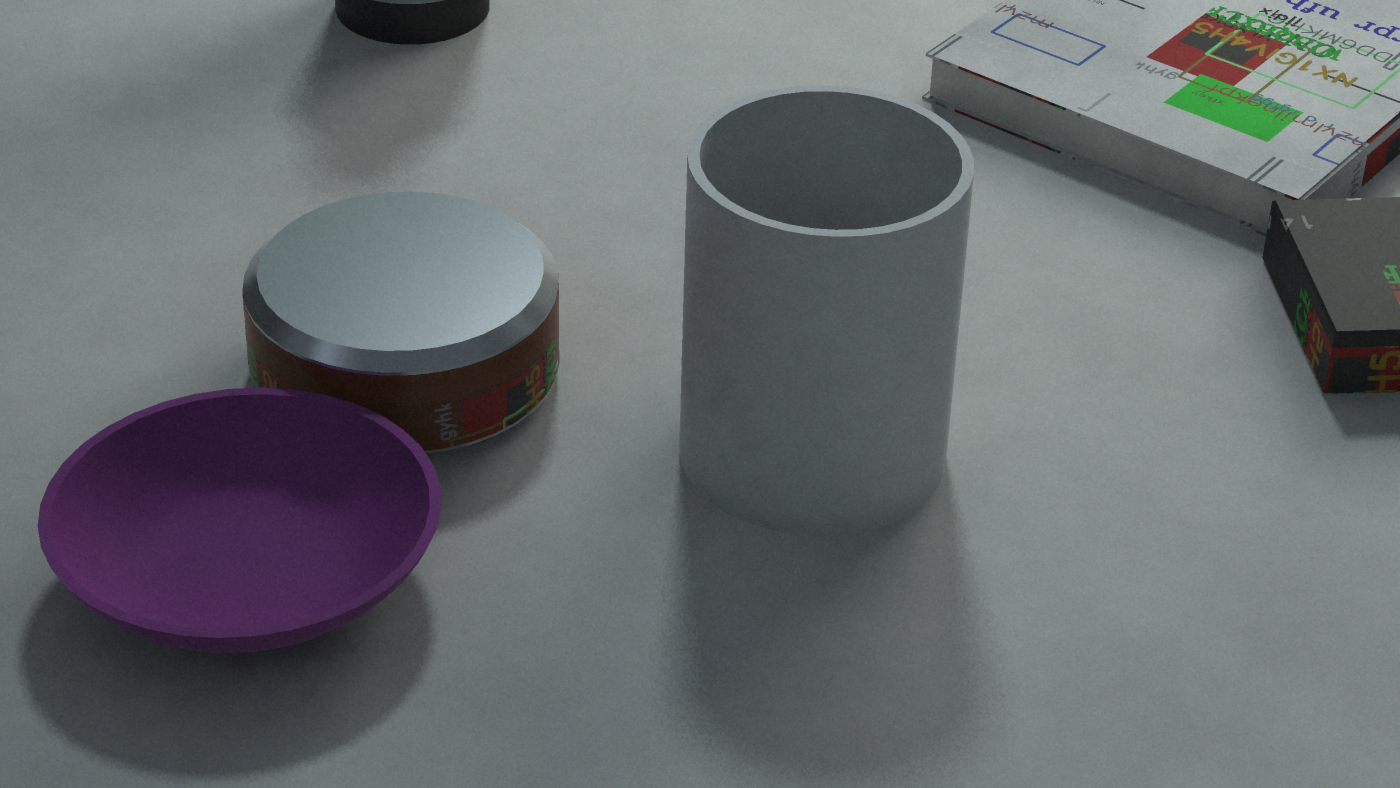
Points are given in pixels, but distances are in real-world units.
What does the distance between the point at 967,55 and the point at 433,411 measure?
25.0cm

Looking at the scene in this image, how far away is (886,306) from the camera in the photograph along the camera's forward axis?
698 millimetres

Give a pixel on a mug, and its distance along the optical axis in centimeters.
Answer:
[821, 311], 69.6 centimeters

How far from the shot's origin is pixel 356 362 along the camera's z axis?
0.74 meters

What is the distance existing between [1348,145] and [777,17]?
200mm

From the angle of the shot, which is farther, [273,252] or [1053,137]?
[1053,137]

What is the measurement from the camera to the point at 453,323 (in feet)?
2.46

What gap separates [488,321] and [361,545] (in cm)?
7.1

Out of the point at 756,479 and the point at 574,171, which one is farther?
the point at 574,171

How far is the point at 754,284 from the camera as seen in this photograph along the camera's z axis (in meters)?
0.70

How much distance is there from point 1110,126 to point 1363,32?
10.9 centimetres

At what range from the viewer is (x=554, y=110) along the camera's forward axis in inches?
35.67

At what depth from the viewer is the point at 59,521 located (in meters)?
0.70

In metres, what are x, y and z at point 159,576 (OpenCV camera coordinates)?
(-0.135, 0.045, 0.711)

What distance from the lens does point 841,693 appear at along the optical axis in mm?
689

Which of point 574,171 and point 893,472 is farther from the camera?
point 574,171

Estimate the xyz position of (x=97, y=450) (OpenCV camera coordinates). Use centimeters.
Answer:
(-15.3, 1.4, 72.3)

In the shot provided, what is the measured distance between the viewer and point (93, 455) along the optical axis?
722 mm
